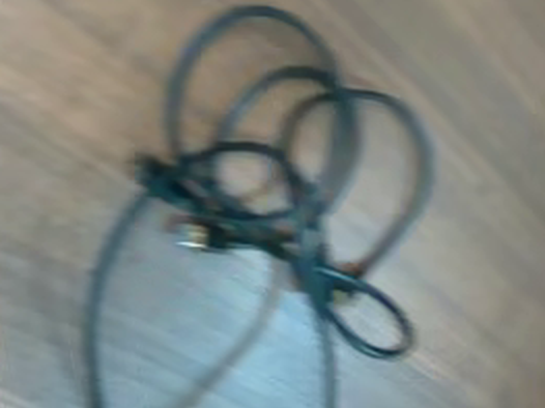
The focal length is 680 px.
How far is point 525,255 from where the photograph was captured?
0.534 metres

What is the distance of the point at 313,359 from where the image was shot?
1.471 feet

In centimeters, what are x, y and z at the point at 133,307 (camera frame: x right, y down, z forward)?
(-7.6, 5.6, 37.3)

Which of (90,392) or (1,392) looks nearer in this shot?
(1,392)

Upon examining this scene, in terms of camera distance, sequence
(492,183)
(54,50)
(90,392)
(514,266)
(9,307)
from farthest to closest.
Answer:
(514,266) > (492,183) > (90,392) > (9,307) > (54,50)

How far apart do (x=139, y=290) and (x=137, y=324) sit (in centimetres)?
1.9

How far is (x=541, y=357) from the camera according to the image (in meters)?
0.577

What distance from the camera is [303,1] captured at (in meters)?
0.378

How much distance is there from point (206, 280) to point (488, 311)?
0.814 ft

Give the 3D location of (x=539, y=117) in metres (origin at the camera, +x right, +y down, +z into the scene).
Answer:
(0.202, -0.066, 0.504)

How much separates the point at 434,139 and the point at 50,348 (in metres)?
0.273

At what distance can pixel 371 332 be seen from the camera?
1.538 feet

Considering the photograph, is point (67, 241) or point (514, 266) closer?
point (67, 241)

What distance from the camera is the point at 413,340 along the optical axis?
49.2 centimetres

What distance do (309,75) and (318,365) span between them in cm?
19.1

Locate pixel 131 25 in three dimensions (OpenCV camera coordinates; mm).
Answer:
(-71, -90, 333)

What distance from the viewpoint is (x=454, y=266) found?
1.625 ft

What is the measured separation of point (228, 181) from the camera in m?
0.383

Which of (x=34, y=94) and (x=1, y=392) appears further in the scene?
(x=1, y=392)

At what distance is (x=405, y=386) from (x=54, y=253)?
0.919 ft

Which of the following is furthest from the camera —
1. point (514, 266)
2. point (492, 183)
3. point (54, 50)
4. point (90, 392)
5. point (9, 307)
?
point (514, 266)

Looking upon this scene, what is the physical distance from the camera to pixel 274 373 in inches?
17.12

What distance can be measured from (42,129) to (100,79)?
3.7 centimetres
